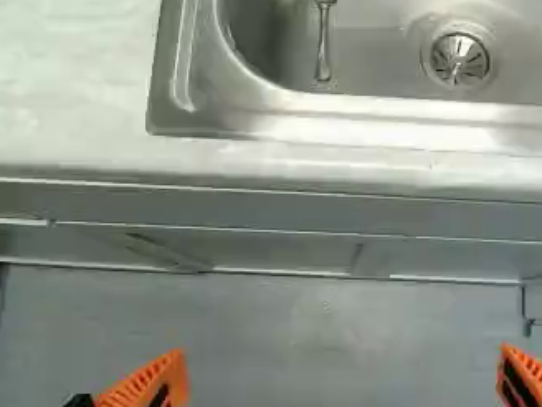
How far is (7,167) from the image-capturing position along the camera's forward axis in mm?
367

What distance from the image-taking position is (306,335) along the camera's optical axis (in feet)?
3.591

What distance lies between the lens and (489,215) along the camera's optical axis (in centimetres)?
36.4

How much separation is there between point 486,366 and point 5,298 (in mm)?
1394

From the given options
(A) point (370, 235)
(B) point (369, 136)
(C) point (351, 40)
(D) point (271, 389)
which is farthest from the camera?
(D) point (271, 389)

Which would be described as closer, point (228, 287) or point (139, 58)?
point (139, 58)

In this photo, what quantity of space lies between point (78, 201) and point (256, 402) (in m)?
0.854

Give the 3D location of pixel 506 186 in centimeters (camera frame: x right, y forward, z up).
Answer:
(18.6, 29.4, 1.5)

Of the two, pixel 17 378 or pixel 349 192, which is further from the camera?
pixel 17 378

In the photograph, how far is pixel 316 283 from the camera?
3.709ft

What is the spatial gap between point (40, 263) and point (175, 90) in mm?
1080

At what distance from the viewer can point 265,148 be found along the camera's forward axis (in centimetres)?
32.6

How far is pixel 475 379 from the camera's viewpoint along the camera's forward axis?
991mm

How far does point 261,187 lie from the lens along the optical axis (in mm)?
341

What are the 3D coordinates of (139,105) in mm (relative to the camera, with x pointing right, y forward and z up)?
(-101, 351, 75)

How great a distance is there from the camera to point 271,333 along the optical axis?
3.640 ft

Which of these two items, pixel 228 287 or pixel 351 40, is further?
pixel 228 287

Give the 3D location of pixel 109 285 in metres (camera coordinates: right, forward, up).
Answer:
(-0.456, 1.211, -0.241)

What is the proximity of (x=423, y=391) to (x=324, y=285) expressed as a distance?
41.4 centimetres

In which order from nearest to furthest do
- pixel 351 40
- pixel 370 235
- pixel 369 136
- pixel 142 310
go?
pixel 369 136, pixel 370 235, pixel 351 40, pixel 142 310

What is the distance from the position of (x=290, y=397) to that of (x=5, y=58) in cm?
97.7

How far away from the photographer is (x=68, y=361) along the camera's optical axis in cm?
116.7

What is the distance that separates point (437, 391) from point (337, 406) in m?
0.286
